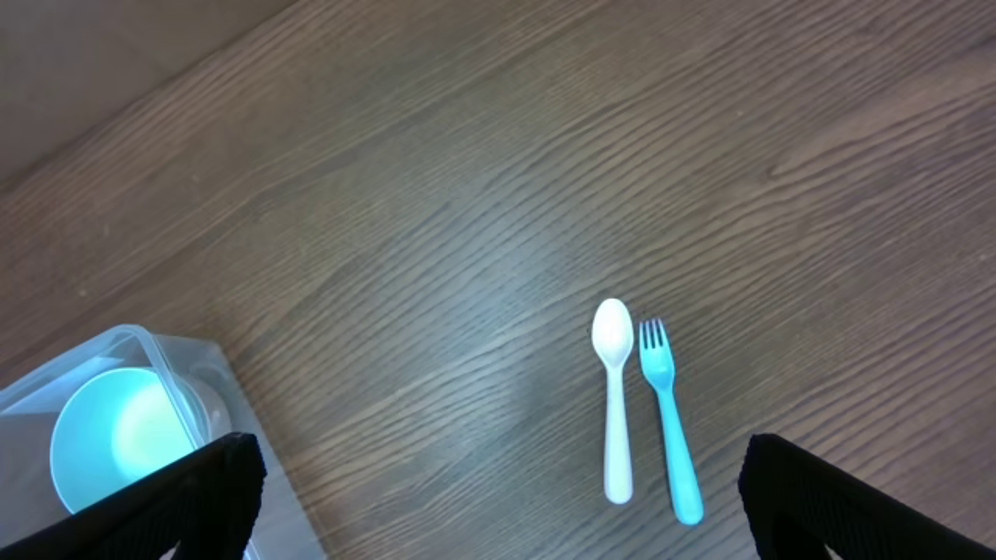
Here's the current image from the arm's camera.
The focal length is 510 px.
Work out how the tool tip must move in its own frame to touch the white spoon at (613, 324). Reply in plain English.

Move the gripper 9.4 centimetres to the right, 13.0 centimetres down and 28.2 centimetres forward.

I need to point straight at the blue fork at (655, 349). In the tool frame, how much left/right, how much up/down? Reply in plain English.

The in-plane displacement from the gripper axis to the blue fork at (655, 349) amounts to 12.8 centimetres to the right and 14.7 centimetres down.

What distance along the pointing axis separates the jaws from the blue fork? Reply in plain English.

About 27.2 centimetres.

